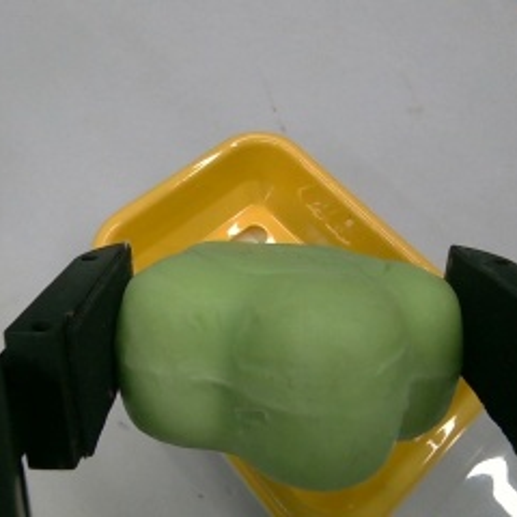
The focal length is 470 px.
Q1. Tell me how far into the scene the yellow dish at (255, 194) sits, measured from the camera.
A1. 19.9 centimeters.

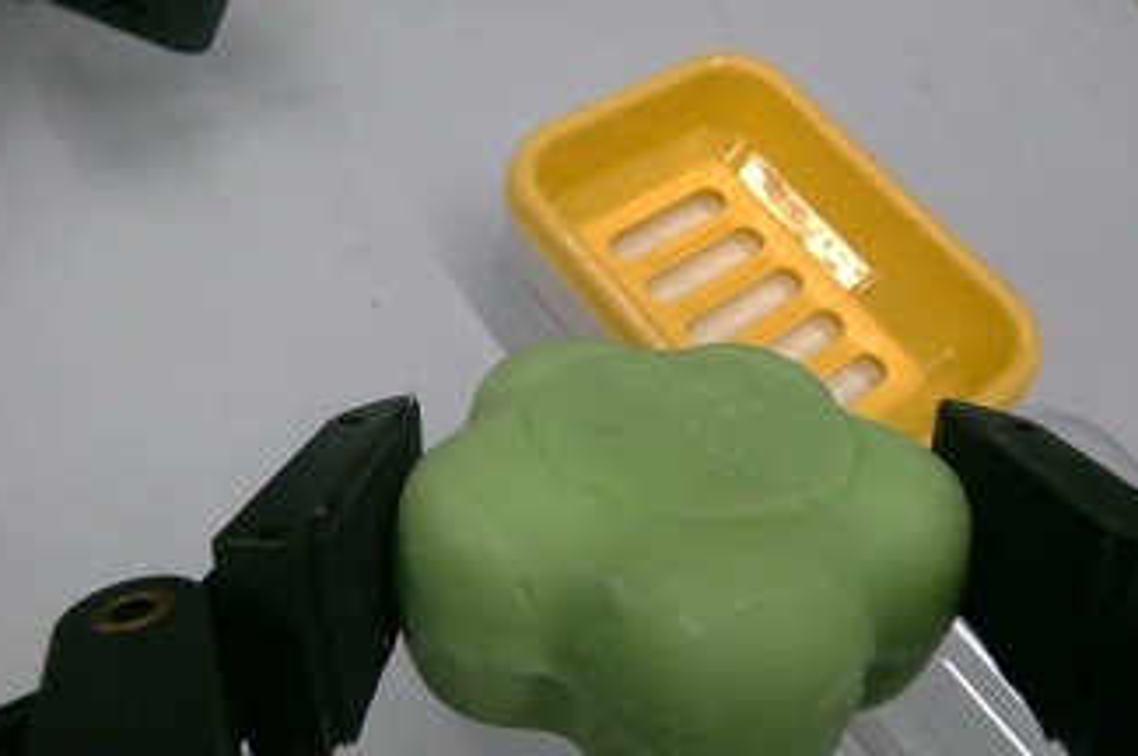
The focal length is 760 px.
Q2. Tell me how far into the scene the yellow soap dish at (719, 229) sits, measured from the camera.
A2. 22.8 centimeters.

